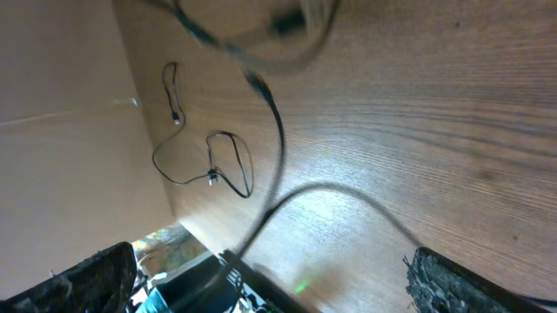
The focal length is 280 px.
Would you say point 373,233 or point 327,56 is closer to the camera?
point 327,56

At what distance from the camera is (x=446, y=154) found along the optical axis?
0.689 feet

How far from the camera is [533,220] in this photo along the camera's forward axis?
182mm

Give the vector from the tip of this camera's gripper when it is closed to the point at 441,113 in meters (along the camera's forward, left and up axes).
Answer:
(0.108, -0.120, 0.065)

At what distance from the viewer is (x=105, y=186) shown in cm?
78.4

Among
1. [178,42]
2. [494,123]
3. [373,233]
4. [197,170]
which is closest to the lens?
[494,123]

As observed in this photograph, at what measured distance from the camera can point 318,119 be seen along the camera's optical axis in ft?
0.98

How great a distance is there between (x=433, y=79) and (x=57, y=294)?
229mm

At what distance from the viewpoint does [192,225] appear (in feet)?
2.56

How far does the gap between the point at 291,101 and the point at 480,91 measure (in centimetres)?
18.2

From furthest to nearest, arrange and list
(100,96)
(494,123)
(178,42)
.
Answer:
(100,96) > (178,42) > (494,123)

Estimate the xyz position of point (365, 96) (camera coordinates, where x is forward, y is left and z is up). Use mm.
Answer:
(246, -79, 51)

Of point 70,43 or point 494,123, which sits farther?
point 70,43

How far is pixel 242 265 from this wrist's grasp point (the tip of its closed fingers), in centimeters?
53.0

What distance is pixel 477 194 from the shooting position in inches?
7.95

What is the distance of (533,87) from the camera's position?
0.531 ft

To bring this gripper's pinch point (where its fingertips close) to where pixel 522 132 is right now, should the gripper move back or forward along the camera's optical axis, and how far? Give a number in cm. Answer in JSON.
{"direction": "forward", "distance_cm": 7.7}

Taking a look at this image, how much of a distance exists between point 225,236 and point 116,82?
509 millimetres

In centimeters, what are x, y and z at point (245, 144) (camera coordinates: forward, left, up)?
(42.7, 4.5, 1.6)

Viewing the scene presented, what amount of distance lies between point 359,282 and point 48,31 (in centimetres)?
82.0

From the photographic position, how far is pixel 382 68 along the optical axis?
0.23 meters

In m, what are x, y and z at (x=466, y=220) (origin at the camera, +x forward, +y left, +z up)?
(0.214, -0.145, -0.050)

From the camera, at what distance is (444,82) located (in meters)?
0.20

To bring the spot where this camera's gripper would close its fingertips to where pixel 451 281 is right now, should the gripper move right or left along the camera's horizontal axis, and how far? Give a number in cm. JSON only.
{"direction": "right", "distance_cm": 4.6}

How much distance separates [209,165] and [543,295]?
19.21 inches

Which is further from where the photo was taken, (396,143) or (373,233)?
(373,233)

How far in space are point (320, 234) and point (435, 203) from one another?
0.522 ft
